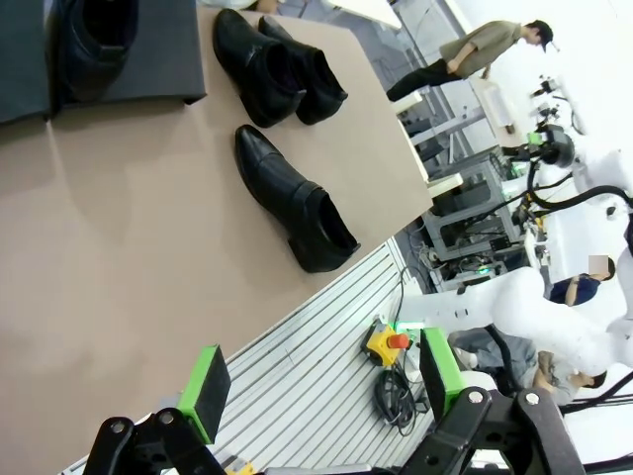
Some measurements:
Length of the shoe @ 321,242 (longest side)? Estimated 10.7 inches.
